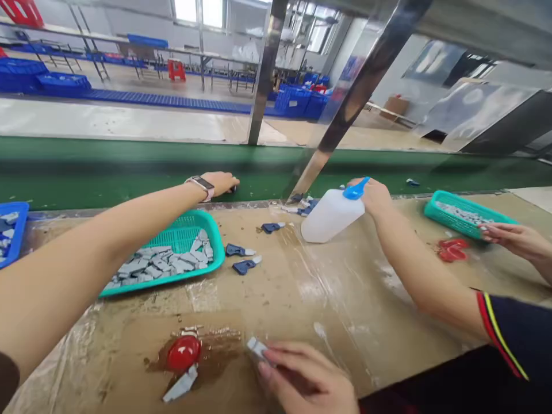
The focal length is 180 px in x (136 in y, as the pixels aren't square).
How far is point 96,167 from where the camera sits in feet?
1.656

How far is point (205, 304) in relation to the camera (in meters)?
0.264

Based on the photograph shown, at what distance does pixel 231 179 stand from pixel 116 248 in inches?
11.85

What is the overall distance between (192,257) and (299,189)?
0.345m

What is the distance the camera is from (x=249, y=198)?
1.564ft

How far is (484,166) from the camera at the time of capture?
69.93 inches

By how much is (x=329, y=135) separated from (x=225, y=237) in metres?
0.307

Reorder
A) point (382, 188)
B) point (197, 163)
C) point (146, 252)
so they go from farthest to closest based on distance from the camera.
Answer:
point (197, 163) → point (382, 188) → point (146, 252)

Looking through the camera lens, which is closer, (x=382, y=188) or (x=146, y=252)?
(x=146, y=252)

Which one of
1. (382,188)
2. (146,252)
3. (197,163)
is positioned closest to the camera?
(146,252)

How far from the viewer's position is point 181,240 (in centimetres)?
33.6

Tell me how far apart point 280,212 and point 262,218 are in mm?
53

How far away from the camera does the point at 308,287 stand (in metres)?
0.326

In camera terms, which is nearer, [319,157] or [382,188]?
[319,157]

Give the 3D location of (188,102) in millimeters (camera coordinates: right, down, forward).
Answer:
(-1527, -2401, 3086)

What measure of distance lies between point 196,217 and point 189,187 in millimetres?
82

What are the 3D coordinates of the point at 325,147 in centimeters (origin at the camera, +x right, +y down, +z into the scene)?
(8.2, -13.2, 32.5)

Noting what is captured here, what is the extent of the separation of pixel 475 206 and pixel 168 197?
0.881 m

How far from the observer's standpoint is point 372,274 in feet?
1.267

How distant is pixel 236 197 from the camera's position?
46.7cm

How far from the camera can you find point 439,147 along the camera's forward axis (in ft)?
4.335

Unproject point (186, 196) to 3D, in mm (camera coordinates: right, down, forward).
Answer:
(-147, -24, 289)
